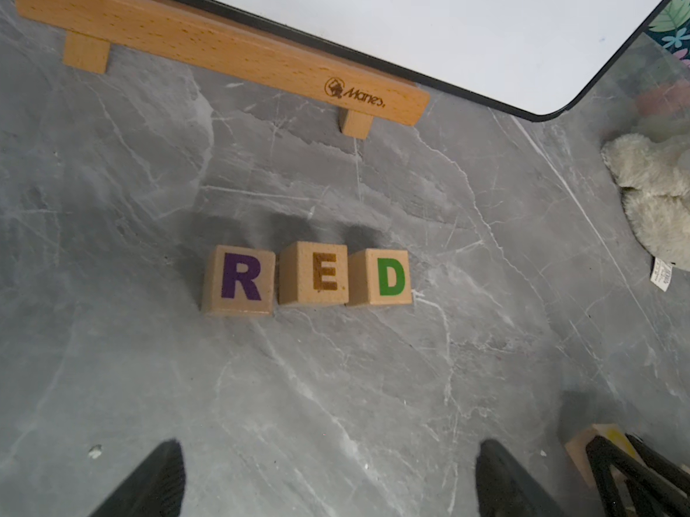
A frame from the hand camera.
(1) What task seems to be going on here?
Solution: Spelling a word with letter blocks.
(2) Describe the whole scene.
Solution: Three wooden letter blocks sit in a row on a grey marble-patterned surface, reading RED. A whiteboard with a wooden stand is at the top, and a pale fluffy toy is at the right. Another wooden block is partly visible near the lower right corner, next to something black.
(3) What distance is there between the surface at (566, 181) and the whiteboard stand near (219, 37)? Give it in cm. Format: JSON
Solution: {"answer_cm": 33.2}
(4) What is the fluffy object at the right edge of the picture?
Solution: It looks like a pale plush toy with a white tag.
